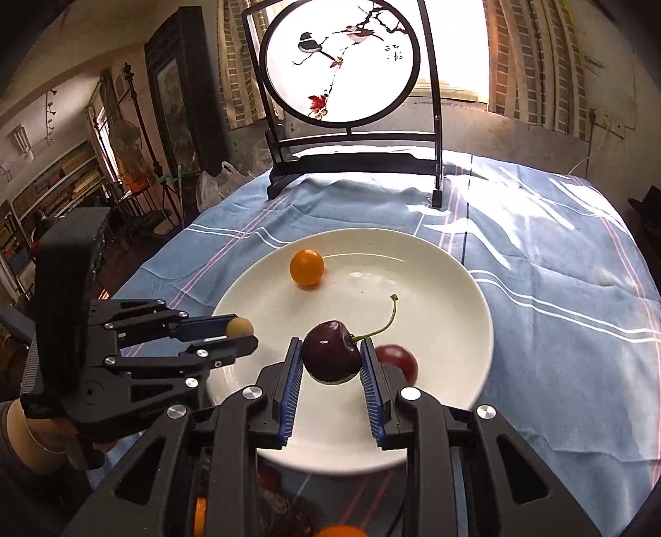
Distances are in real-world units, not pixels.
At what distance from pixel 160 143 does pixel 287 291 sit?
6.650 feet

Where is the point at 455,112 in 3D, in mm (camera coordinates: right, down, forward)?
(517, -709, 805)

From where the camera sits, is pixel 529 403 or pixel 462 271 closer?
pixel 529 403

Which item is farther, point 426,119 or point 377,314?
point 426,119

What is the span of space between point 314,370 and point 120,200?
3684 millimetres

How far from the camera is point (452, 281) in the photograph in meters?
0.225

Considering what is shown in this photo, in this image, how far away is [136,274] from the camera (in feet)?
1.273

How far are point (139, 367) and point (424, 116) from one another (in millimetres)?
1200

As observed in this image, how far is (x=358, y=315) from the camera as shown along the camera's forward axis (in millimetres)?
243

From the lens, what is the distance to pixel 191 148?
1.323 meters

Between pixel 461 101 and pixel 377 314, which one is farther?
pixel 461 101

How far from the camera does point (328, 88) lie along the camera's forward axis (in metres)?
0.375

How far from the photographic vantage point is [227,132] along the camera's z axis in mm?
1360

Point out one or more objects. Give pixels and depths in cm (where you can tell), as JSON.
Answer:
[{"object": "dark red plum", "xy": [398, 360]}, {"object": "dark cherry", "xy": [332, 351], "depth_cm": 11.2}, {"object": "white plate", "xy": [448, 365], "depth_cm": 18.0}, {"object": "black-framed round bird screen", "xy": [343, 66], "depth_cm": 33.7}, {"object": "small yellow-green fruit", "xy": [240, 326], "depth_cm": 19.0}, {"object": "small orange fruit", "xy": [307, 267], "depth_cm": 25.5}]

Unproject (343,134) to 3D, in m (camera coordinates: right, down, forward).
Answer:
(0.022, -0.288, 0.438)

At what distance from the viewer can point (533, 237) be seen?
28.8 centimetres

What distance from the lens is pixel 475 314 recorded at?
0.190 meters

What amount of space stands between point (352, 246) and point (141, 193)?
2.971 metres
